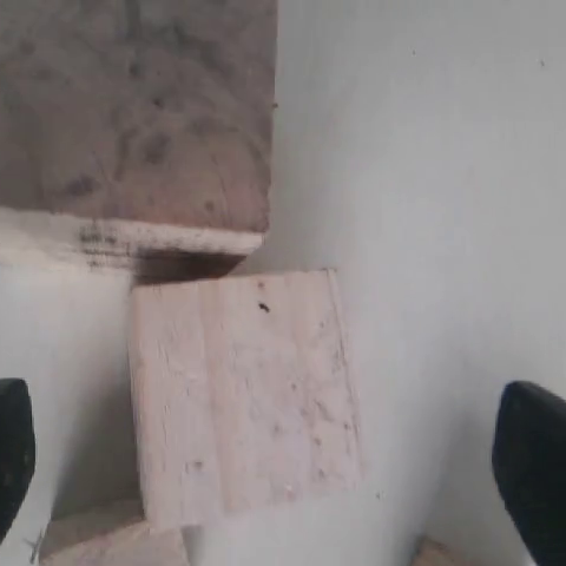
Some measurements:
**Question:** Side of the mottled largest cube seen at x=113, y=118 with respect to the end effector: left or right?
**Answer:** left

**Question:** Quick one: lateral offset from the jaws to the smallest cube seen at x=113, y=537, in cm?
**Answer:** left by 4.4

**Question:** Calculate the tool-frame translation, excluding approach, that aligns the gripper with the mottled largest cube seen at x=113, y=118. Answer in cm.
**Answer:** left by 3.7; up by 5.7

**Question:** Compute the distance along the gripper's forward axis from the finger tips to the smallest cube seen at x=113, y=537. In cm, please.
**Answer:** 2.8

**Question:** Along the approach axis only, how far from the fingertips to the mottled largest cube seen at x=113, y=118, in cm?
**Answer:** 4.4

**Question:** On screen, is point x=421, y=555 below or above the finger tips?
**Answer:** below

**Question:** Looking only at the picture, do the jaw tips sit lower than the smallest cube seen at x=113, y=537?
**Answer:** no

